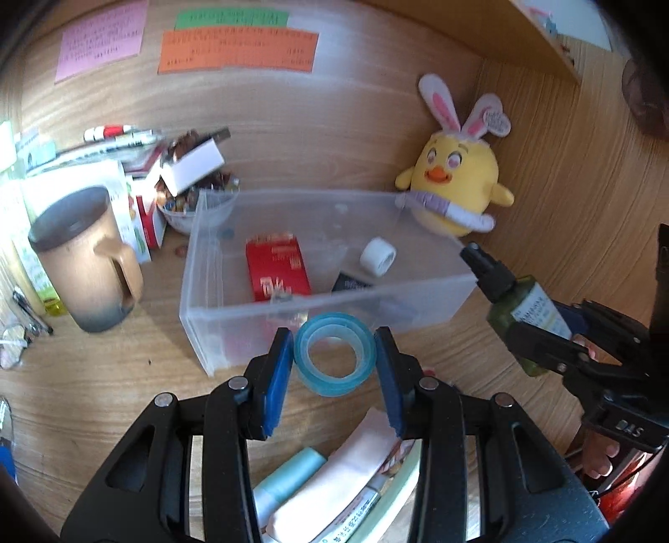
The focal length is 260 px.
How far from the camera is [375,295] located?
174 millimetres

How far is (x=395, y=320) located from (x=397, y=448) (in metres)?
0.109

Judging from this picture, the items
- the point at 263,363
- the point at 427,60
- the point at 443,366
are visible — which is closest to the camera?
the point at 263,363

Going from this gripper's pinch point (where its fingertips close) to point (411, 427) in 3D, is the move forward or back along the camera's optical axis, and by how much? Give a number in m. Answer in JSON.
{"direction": "back", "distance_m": 0.063}

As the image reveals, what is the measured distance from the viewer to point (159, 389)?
15.2cm

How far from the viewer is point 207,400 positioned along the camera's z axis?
0.221ft

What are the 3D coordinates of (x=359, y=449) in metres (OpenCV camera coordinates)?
(0.016, 0.117, 0.139)

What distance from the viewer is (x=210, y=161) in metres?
0.247

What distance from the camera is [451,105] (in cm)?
33.0

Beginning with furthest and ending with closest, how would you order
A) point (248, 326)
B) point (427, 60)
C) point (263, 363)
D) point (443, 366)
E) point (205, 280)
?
point (427, 60) → point (443, 366) → point (205, 280) → point (248, 326) → point (263, 363)

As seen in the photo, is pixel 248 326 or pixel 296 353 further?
pixel 248 326

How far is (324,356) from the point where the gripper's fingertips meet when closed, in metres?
0.088

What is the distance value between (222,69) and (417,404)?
0.378 metres

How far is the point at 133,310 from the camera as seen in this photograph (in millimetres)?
196

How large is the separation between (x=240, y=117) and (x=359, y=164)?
21.0cm

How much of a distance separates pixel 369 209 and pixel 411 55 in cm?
27.9

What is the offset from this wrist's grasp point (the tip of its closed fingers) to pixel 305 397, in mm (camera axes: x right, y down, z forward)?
(-22, 62, 48)

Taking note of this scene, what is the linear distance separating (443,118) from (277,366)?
1.458 feet

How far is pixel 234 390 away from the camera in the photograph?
74mm

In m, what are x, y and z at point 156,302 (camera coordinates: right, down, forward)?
(-0.178, 0.031, 0.211)

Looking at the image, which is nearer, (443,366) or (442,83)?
(443,366)

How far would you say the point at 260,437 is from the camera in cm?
6.4

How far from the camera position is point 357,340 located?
120mm

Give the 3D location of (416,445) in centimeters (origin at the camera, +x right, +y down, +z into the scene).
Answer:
(5.5, 11.7, 13.7)

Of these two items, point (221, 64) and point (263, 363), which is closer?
point (263, 363)

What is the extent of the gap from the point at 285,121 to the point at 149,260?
256 millimetres

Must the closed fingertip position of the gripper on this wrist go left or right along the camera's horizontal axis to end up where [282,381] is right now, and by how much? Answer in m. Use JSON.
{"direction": "left", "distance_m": 0.020}
